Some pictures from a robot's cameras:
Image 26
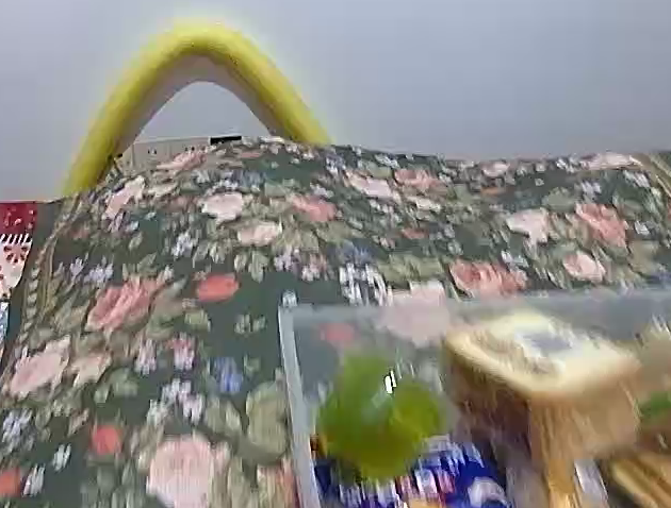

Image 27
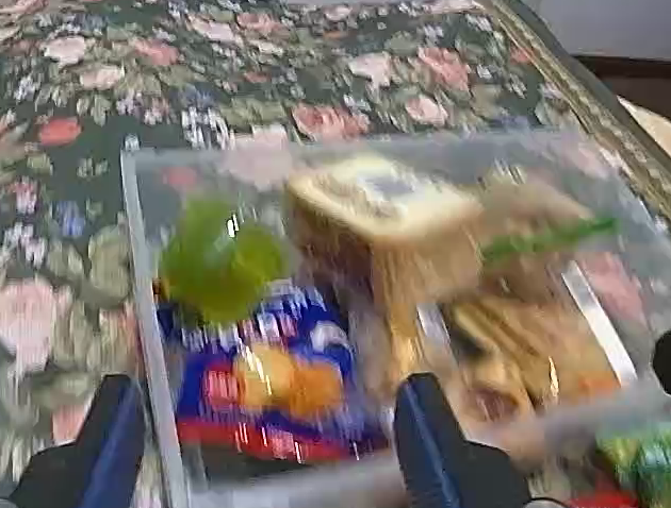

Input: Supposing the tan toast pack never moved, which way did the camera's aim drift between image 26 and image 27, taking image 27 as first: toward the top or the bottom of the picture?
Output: the top
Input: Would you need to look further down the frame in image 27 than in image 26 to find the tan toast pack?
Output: no
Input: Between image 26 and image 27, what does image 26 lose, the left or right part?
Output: right
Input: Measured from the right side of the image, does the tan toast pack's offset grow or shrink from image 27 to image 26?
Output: shrink
